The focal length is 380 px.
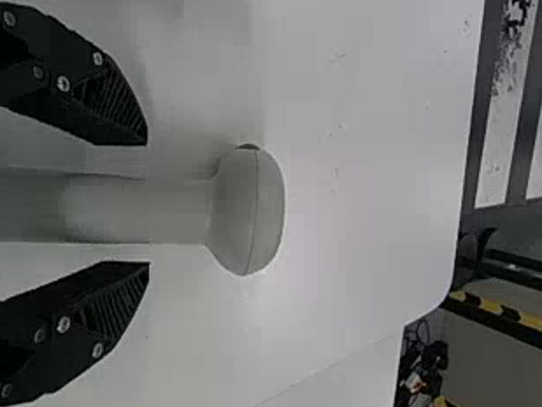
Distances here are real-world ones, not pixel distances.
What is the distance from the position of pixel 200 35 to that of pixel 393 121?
19.6cm

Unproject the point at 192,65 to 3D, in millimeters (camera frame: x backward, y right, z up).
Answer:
(-220, -46, 80)

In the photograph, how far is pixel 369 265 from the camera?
1.173 feet

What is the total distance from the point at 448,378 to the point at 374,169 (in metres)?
2.227

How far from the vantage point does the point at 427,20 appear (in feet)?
1.130

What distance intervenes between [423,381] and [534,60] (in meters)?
1.972

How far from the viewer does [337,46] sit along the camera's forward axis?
0.285m

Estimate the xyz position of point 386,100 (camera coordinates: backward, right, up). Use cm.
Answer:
(-33.1, 10.1, 9.0)

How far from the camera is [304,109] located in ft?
0.907

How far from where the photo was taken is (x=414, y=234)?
0.395m

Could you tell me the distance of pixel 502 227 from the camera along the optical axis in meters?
2.412

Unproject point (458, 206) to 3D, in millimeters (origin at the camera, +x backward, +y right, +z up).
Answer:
(-441, 219, -3)

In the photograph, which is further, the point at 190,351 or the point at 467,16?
the point at 467,16

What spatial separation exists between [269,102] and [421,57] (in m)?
0.182

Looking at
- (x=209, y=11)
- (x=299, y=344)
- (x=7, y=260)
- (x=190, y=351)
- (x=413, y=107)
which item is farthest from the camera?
(x=413, y=107)

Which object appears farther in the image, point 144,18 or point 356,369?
point 356,369

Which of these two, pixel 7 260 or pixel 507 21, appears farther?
pixel 507 21

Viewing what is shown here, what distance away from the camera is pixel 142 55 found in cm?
20.2

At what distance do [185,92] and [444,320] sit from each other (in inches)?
89.52

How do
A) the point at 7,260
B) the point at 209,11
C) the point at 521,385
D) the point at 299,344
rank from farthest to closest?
the point at 521,385 → the point at 299,344 → the point at 209,11 → the point at 7,260

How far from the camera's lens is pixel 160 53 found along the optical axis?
0.208 metres

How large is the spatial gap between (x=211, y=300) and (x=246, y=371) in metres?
0.073

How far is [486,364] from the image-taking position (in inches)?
76.60
